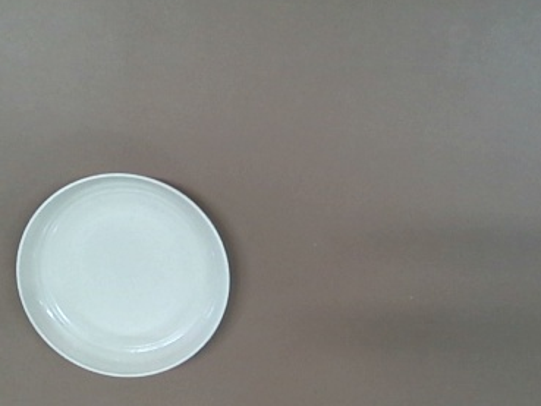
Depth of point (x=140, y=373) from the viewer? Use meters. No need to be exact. 0.54 meters
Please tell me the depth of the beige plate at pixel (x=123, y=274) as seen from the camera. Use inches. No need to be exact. 21 inches
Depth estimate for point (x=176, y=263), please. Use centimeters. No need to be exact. 54 centimeters
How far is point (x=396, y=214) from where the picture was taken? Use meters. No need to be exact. 0.54 meters
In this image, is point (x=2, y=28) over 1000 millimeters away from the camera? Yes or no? No
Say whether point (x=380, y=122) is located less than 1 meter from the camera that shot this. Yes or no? Yes
